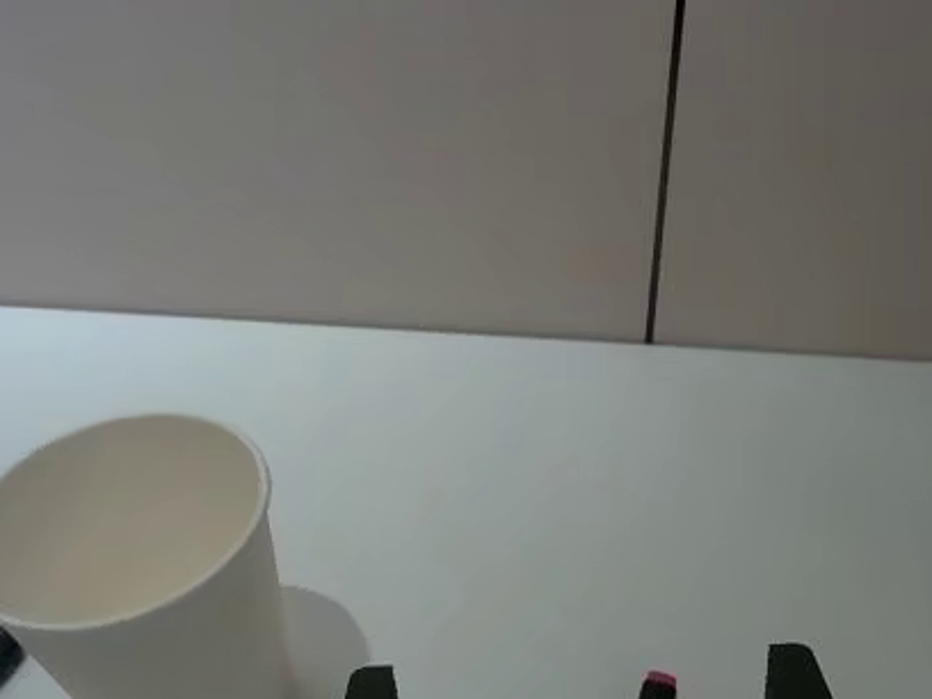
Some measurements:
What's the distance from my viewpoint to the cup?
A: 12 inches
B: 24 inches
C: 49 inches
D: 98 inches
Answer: A: 12 inches
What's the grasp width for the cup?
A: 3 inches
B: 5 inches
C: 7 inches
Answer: A: 3 inches
